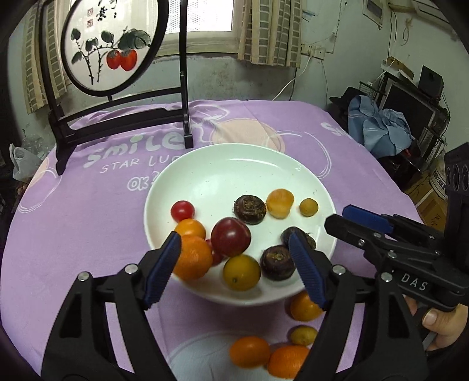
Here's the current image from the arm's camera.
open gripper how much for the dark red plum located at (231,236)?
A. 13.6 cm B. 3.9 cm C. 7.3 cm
B
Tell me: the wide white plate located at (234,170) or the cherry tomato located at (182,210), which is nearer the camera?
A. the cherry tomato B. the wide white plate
A
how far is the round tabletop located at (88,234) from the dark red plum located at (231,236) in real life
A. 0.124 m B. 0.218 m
B
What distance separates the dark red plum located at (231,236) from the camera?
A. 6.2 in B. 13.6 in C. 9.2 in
A
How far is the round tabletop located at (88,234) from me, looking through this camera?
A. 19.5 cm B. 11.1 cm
A
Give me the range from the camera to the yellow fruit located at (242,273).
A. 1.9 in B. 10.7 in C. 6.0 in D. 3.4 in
C
